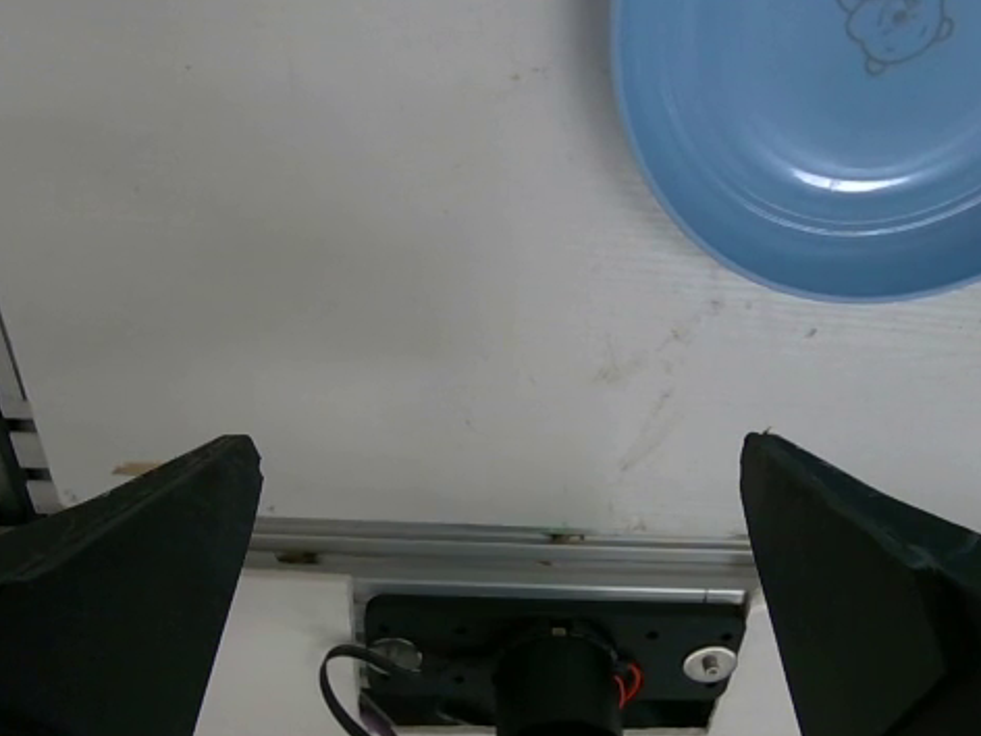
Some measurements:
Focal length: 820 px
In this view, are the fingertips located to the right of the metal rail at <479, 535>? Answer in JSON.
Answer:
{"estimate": true}
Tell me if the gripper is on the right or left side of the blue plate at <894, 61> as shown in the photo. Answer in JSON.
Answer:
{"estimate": "left"}
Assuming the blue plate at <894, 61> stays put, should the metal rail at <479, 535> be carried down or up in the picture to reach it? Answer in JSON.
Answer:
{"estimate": "up"}
